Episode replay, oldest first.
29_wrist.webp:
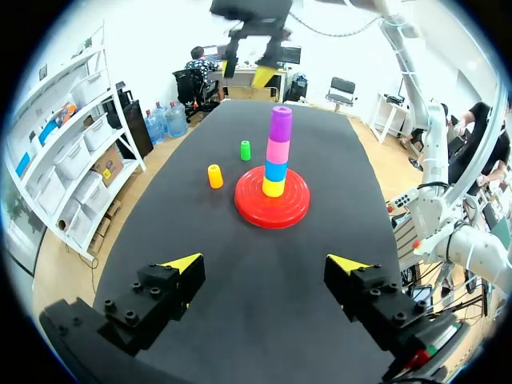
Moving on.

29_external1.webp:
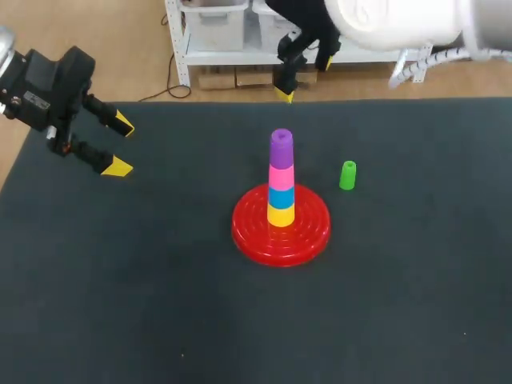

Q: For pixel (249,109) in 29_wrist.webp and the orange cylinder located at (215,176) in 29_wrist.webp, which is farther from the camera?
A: pixel (249,109) in 29_wrist.webp
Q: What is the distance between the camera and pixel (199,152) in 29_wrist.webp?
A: 49.8cm
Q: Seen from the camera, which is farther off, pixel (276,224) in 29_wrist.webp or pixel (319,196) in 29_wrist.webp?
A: pixel (319,196) in 29_wrist.webp
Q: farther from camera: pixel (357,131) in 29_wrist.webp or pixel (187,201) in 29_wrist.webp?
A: pixel (357,131) in 29_wrist.webp
